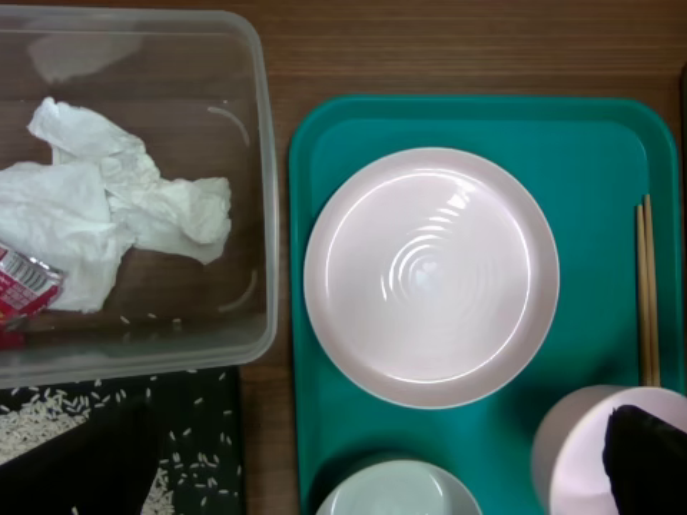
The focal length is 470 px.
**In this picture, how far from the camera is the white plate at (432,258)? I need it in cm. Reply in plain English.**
35 centimeters.

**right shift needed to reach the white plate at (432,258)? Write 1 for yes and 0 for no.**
1

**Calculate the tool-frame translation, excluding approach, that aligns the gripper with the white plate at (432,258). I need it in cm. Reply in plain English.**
It's 4 centimeters right and 8 centimeters down.

